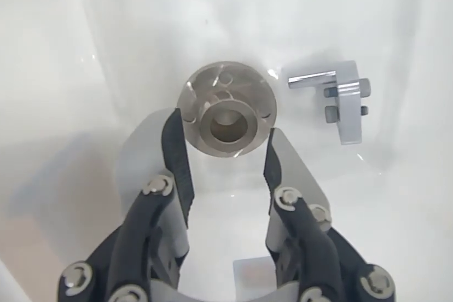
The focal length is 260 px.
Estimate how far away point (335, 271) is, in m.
0.068
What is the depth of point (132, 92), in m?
0.143
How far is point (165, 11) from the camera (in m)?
0.125
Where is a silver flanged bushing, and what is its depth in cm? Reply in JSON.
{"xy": [226, 104], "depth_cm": 13.0}
